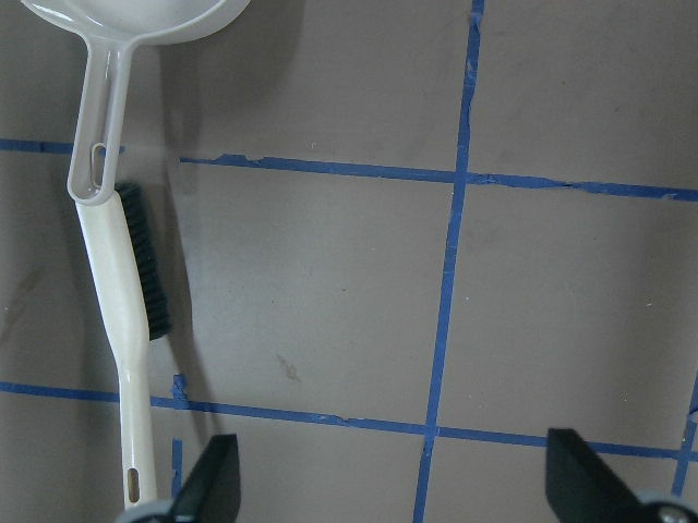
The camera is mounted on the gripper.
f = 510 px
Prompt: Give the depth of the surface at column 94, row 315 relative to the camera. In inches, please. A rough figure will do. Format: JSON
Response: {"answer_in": 19}

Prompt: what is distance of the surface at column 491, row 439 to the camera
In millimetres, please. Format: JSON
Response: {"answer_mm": 481}

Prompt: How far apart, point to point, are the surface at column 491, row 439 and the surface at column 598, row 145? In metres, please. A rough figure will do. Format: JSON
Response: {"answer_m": 0.28}

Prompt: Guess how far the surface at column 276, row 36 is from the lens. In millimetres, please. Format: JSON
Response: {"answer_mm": 430}

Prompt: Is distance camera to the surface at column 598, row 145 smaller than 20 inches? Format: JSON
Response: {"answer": true}

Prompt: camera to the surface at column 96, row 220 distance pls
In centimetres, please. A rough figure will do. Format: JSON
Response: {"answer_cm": 41}

